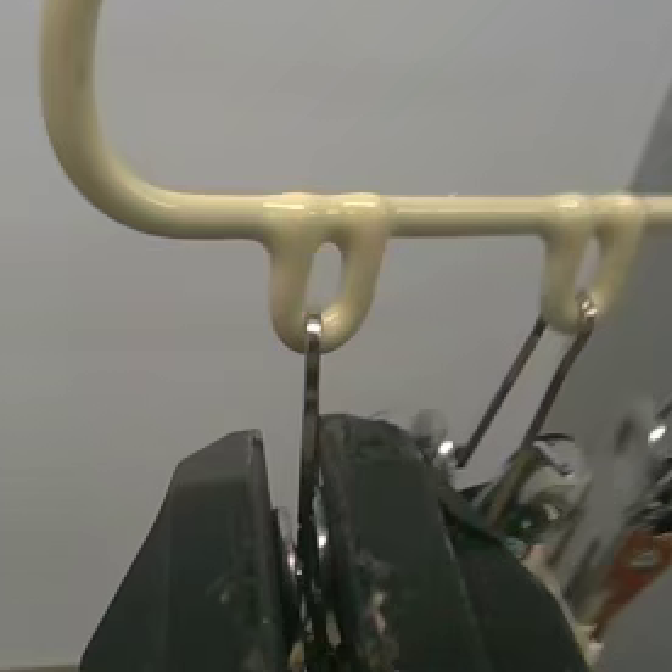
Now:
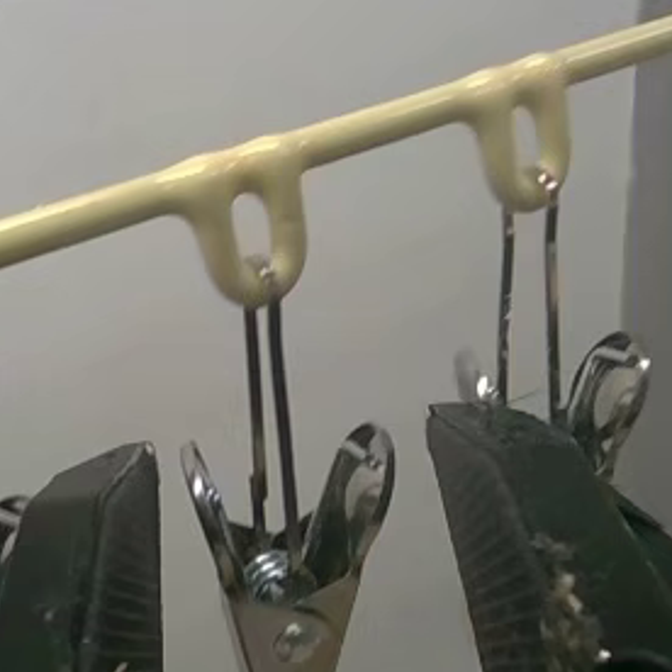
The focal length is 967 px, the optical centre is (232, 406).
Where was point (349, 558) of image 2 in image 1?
moved
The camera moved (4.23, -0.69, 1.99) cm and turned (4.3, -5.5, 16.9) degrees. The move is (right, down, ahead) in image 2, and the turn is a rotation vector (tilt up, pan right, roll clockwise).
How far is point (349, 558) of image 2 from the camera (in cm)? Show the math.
Match in image 1: it moved, so can't triangulate
Depth by eye ≈ 13.1 cm
